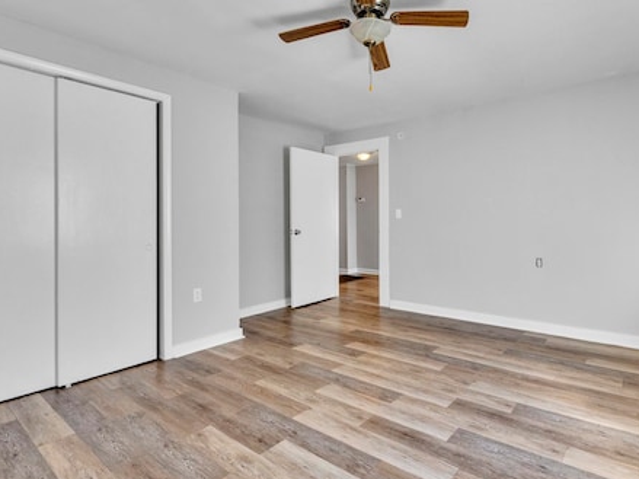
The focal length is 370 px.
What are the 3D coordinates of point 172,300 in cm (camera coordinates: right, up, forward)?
(-116, -48, 325)

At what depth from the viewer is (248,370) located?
2.92m

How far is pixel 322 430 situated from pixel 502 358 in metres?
1.65

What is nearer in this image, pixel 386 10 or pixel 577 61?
pixel 386 10

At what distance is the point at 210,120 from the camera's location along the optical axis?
3.41m

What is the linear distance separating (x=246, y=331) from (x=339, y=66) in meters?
2.67

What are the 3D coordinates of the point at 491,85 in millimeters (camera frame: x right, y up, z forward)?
(1592, 1423, 3153)

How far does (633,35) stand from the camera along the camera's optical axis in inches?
85.1

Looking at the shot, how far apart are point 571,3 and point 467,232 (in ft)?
7.96

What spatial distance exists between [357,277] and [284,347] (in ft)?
13.4

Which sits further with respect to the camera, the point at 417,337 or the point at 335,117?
the point at 335,117

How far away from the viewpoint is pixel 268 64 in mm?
2920

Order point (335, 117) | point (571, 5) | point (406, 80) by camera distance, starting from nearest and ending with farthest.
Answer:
point (571, 5), point (406, 80), point (335, 117)

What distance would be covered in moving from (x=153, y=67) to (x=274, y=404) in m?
2.66

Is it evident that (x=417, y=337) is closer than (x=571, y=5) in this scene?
No

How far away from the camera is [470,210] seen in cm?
388

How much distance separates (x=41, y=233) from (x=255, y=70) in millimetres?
1880

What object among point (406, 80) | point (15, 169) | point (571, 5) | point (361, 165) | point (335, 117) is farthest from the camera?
point (361, 165)

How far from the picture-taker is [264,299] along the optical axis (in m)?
4.69

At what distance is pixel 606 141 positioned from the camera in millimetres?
2943

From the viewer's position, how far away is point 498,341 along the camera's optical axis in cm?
325

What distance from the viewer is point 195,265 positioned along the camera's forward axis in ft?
11.1

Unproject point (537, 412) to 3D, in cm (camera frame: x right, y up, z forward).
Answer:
(127, -99, 205)
